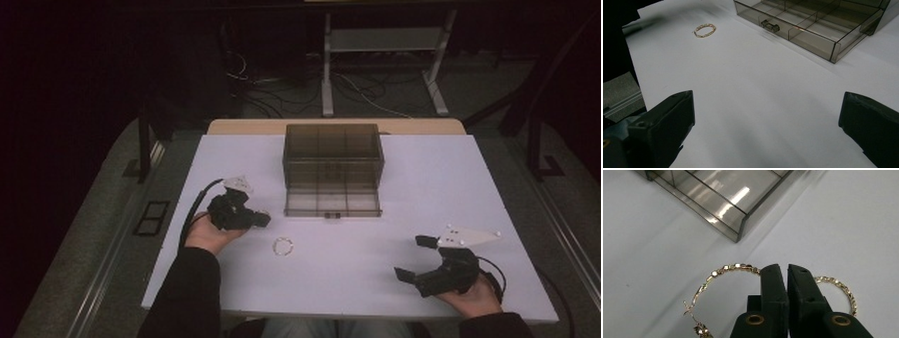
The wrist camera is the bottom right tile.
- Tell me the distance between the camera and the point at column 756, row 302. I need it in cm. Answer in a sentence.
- Looking through the camera, the point at column 756, row 302 is about 8.6 cm away.
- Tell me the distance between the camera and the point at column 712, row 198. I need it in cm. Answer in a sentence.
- Looking through the camera, the point at column 712, row 198 is about 15.7 cm away.
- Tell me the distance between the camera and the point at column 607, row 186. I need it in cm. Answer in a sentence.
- Looking through the camera, the point at column 607, row 186 is about 17.9 cm away.
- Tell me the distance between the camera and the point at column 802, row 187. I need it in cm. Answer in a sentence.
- Looking through the camera, the point at column 802, row 187 is about 21.1 cm away.
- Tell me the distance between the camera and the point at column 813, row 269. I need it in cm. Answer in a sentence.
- Looking through the camera, the point at column 813, row 269 is about 17.5 cm away.
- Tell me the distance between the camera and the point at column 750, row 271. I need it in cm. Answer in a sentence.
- Looking through the camera, the point at column 750, row 271 is about 16.6 cm away.
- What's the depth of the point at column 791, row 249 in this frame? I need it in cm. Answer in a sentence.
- The camera sees the point at column 791, row 249 at a depth of 18.0 cm.
